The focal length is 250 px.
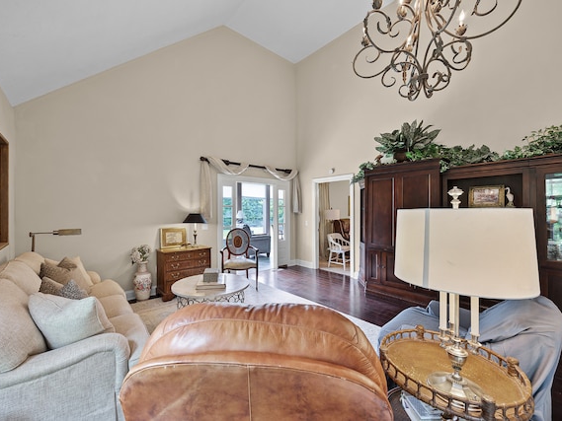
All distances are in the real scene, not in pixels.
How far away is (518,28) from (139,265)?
6298 mm

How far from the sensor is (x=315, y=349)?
688 mm

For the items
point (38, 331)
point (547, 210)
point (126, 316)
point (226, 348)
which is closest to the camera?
point (226, 348)

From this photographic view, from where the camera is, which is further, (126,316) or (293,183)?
(293,183)

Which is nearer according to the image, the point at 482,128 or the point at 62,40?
the point at 62,40

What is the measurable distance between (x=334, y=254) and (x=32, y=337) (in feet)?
22.0

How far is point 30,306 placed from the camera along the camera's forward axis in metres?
1.41

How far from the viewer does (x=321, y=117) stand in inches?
224

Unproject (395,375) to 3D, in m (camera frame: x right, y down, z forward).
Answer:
(0.48, 0.70, 1.09)

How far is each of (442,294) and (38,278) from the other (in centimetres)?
301

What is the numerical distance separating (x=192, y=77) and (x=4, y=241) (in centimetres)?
363

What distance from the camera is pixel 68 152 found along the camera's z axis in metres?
3.27

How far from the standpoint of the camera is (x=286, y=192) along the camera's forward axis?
6048mm

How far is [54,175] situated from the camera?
317cm

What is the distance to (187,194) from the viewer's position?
4377 millimetres

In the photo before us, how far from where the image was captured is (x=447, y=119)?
4050 millimetres

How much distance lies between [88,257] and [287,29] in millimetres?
5456

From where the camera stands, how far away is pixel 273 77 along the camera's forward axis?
19.0 ft

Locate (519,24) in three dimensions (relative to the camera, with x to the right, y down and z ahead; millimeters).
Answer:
(3184, -2508, 3519)

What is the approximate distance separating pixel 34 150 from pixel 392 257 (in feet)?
16.9

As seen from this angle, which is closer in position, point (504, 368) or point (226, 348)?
point (226, 348)

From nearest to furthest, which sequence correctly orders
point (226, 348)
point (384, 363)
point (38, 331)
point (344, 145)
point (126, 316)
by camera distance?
point (226, 348) < point (384, 363) < point (38, 331) < point (126, 316) < point (344, 145)

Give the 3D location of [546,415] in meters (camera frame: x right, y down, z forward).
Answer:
(1.29, 1.00, 1.28)
